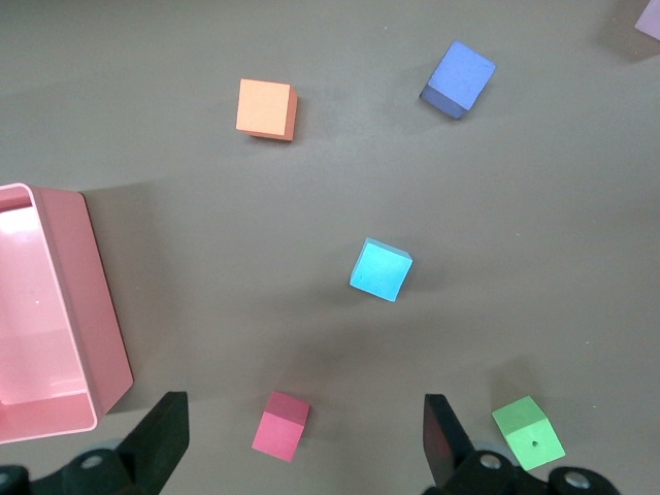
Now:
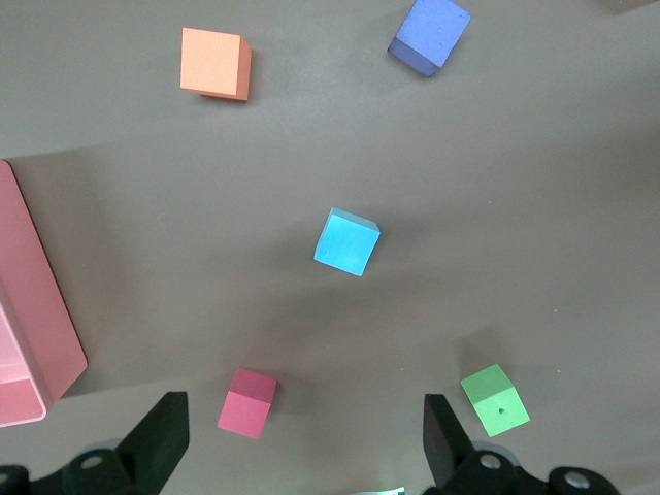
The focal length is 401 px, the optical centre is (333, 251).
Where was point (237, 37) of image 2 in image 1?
[287, 86]
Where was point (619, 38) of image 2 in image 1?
[637, 84]
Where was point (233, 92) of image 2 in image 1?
[281, 133]
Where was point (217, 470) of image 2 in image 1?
out of view
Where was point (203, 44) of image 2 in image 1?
[257, 93]
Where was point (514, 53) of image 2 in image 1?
[536, 97]
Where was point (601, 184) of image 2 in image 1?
[628, 218]
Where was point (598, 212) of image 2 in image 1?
[627, 246]
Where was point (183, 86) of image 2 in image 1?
[238, 127]
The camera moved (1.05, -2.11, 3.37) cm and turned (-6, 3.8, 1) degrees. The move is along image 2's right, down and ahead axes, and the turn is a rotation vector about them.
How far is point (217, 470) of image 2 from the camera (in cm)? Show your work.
In image 1: out of view, so can't triangulate
Estimated depth ~ 62.7 cm
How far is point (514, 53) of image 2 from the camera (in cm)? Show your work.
In image 1: (536, 97)
Lens distortion: small
With the camera's turn undone = (536, 97) rotated by (6, -3.8, -1) degrees = (509, 49)
Disparity in x = 509 - 514 = -5 px, too small to triangulate
Estimated depth ~ 47.4 cm
